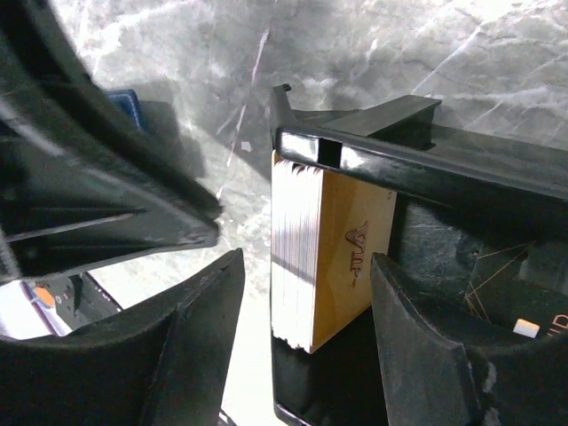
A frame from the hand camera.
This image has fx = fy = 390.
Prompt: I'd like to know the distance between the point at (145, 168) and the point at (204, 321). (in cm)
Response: 8.8

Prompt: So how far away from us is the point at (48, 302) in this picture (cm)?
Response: 52.4

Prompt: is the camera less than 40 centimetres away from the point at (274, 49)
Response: yes

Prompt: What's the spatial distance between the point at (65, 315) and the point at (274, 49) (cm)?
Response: 45.9

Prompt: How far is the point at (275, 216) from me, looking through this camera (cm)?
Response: 14.7

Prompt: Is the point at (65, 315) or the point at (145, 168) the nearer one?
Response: point at (145, 168)

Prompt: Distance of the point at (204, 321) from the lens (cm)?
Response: 10.1

